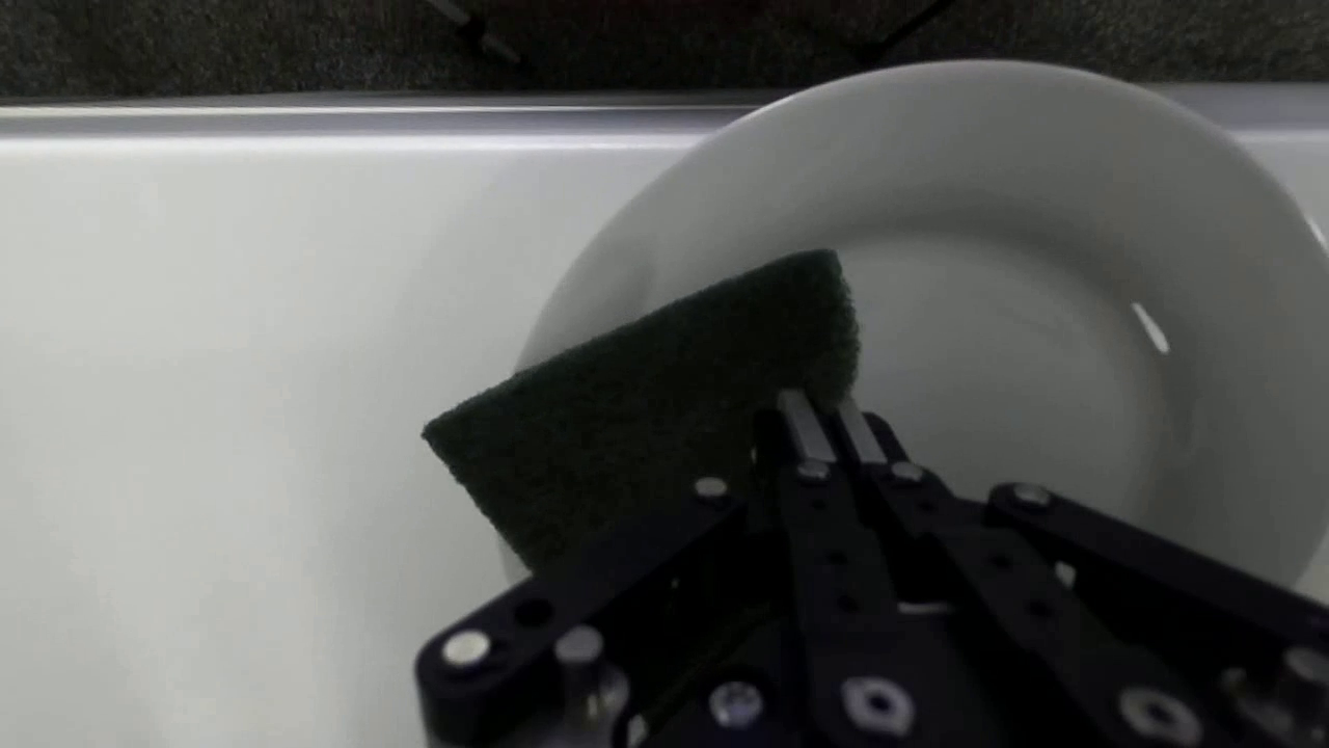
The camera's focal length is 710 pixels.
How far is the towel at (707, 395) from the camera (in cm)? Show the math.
Actual span ≈ 10.1 cm
Opposite edges: (472, 500), (858, 328)
Apparent span = √((858 - 472)² + (500 - 328)²) = 423 px
Distance from the camera = focal length × actual span / apparent span = 710 × 10.1 / 423 = 17.0 cm
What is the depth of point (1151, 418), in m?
0.204
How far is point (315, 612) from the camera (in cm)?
25.3
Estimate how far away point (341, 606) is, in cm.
25.1
